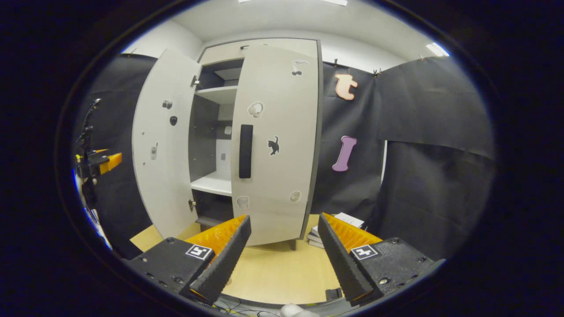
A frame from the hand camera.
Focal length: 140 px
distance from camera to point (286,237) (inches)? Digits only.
19.1
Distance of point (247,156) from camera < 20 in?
yes
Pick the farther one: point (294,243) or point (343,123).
point (343,123)
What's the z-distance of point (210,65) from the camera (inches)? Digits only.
16.0
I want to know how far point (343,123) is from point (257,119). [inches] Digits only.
30.7
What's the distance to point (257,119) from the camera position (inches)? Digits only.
14.3
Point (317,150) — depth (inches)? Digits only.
17.5
